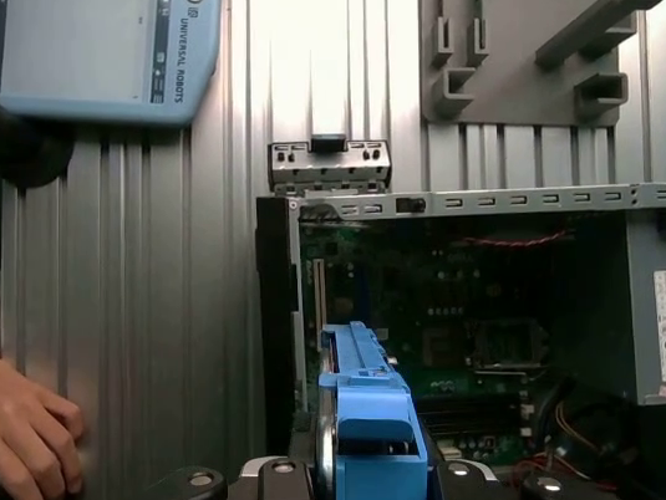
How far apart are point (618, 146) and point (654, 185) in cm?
20.9

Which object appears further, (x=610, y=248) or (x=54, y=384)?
(x=54, y=384)

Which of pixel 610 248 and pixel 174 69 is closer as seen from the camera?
pixel 610 248

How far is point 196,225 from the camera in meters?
0.477

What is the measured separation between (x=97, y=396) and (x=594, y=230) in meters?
0.463

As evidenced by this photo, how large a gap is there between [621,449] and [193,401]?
0.425 m

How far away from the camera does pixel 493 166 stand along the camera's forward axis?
19.89 inches

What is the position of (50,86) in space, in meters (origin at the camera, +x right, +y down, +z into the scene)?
(-0.259, -0.150, 0.438)

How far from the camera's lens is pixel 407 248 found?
0.477 metres

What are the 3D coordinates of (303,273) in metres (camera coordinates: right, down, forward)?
(-0.028, 0.022, 0.464)

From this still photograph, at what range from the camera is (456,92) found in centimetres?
48.9

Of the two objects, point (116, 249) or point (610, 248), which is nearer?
point (610, 248)

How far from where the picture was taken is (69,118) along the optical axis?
440mm

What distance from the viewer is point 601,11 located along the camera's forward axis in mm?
403

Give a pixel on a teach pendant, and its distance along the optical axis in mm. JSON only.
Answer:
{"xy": [95, 27], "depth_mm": 445}

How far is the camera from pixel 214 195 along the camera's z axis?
479 millimetres

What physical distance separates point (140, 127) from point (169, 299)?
17.1cm

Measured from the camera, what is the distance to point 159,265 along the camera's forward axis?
1.553 feet
